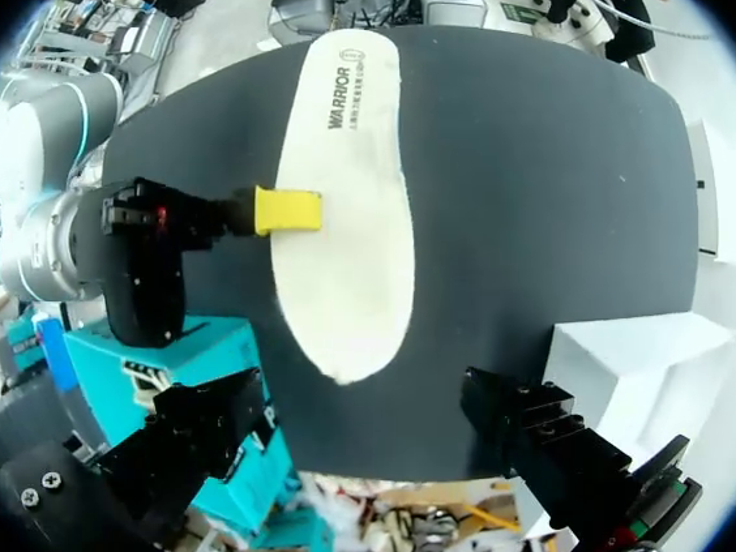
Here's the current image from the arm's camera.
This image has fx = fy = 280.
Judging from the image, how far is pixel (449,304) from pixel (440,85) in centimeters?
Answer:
roughly 25.7 centimeters
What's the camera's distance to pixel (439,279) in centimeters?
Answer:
roughly 30.1 centimeters
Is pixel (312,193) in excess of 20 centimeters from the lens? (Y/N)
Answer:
N
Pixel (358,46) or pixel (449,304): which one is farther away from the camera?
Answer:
pixel (449,304)
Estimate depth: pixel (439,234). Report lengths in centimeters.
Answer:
roughly 29.1 centimeters
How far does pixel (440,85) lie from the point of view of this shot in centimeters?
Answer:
roughly 25.6 centimeters
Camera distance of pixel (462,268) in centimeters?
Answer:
roughly 29.5 centimeters
